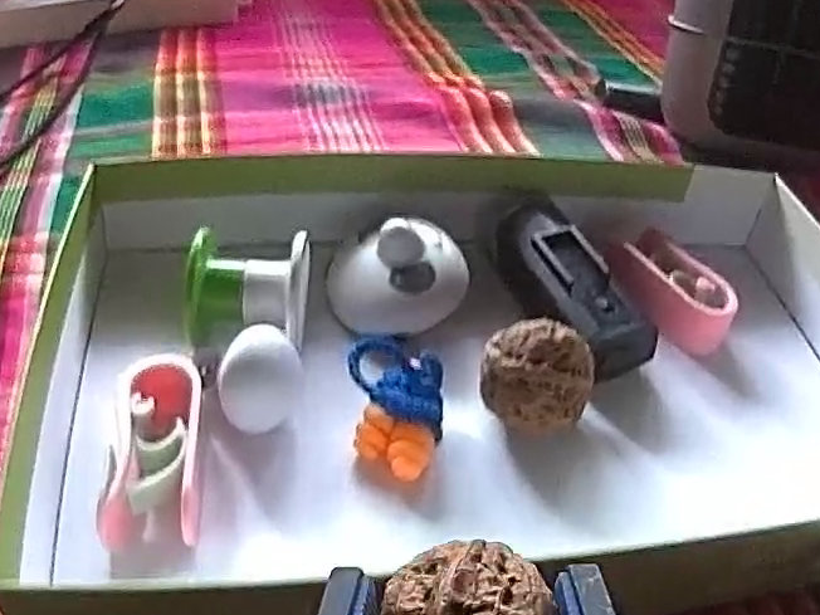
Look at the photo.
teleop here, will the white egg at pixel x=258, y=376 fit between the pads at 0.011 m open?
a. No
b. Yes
a. No
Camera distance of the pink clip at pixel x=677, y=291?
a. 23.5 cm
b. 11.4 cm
a. 23.5 cm
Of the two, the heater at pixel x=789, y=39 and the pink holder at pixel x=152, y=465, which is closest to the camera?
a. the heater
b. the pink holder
b. the pink holder
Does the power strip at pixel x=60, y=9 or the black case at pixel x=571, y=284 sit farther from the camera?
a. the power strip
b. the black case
a. the power strip
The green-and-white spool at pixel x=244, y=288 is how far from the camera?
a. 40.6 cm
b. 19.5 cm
b. 19.5 cm
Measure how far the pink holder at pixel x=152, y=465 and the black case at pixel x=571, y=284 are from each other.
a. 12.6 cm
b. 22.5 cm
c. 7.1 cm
a. 12.6 cm
